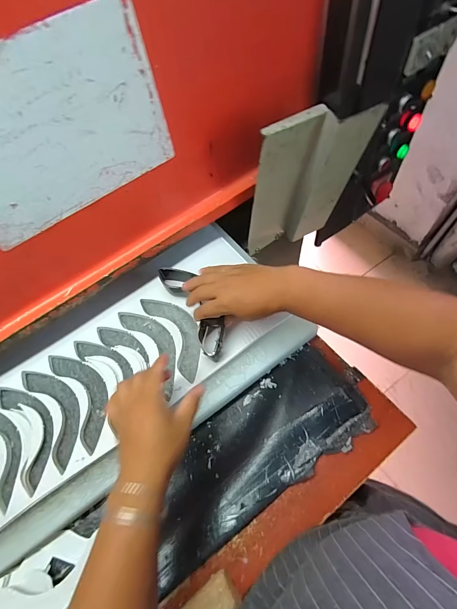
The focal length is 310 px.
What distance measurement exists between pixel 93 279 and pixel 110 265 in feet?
0.109

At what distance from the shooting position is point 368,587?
0.196 metres

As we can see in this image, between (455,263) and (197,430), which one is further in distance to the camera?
(455,263)

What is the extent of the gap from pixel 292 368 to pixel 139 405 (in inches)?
9.76

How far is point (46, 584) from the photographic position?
378mm

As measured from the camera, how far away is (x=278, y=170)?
1.563ft

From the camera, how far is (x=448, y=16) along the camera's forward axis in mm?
455

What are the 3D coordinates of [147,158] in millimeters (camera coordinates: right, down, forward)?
(-106, -191, 407)

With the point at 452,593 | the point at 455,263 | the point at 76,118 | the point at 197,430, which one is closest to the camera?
the point at 452,593

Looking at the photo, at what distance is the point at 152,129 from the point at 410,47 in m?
0.412

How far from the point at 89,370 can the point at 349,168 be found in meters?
0.544

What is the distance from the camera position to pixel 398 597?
182mm

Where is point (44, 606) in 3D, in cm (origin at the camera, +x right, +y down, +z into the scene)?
(-21.6, 35.6, 36.5)

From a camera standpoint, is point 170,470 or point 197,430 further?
point 197,430

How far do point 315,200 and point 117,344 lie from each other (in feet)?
1.409

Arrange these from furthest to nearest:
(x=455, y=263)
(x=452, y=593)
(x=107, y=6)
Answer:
(x=455, y=263)
(x=107, y=6)
(x=452, y=593)

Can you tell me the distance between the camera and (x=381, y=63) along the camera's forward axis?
45.9 centimetres

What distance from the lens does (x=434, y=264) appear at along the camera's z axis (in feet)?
5.524

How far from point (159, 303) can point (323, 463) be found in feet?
1.150

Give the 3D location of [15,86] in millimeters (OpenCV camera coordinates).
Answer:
(-192, -196, 279)

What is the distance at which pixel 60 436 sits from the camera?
1.453 feet

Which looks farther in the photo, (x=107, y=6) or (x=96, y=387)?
(x=96, y=387)

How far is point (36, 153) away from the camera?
0.328 m
